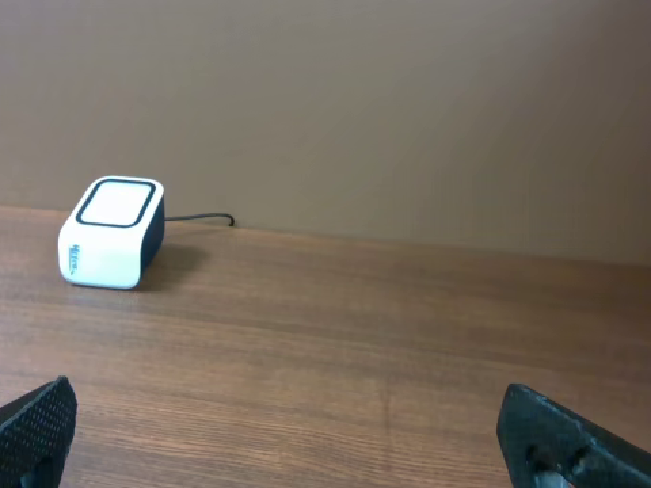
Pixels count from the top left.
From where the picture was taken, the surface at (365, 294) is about 505 millimeters away.
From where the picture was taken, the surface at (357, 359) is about 401 millimeters away.
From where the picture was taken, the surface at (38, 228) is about 563 millimeters away.
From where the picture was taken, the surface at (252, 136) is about 582 millimeters away.
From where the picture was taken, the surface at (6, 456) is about 68 millimeters away.
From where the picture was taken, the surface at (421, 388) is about 377 millimeters away.
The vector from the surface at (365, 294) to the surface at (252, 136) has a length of 258 millimeters.
